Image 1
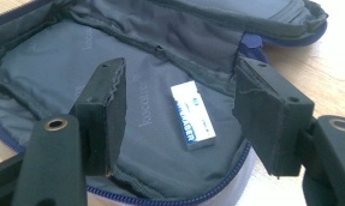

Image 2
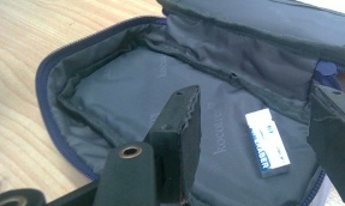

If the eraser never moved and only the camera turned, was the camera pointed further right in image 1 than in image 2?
yes
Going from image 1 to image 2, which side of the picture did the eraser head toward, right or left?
right
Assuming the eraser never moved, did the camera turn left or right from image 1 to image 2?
left
